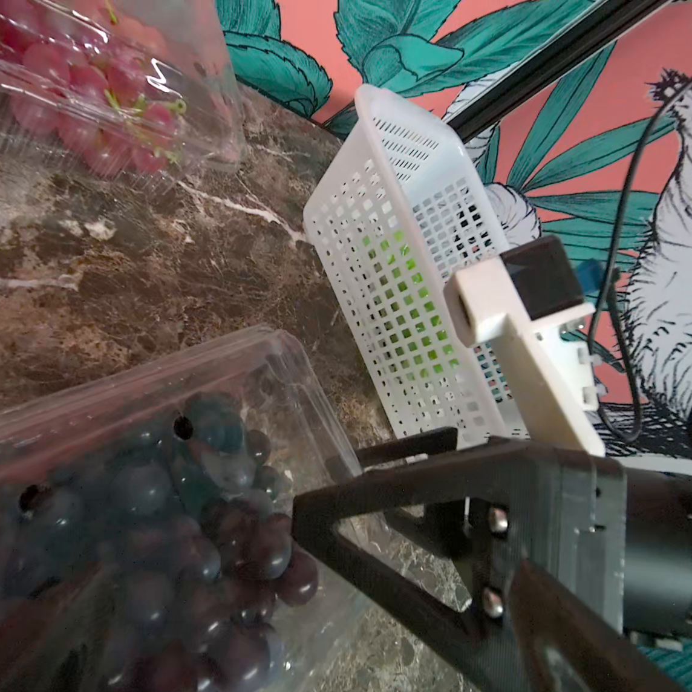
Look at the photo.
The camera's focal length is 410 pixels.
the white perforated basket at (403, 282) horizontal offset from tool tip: 7.3 cm to the right.
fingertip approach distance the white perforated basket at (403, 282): 23.2 cm.
